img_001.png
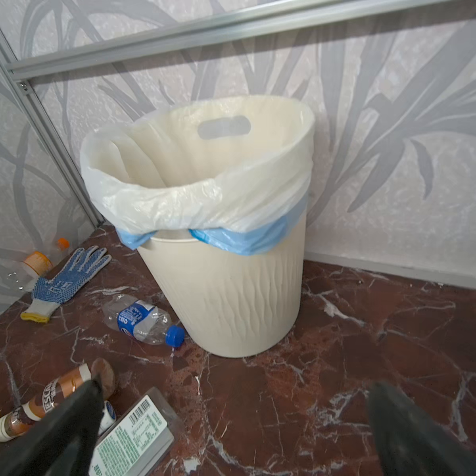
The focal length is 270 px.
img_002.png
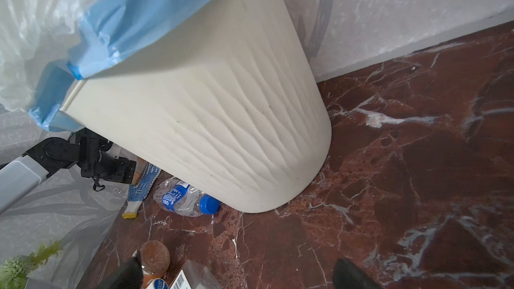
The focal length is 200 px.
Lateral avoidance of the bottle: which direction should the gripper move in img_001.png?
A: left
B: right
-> B
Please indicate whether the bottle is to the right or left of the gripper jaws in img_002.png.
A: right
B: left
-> B
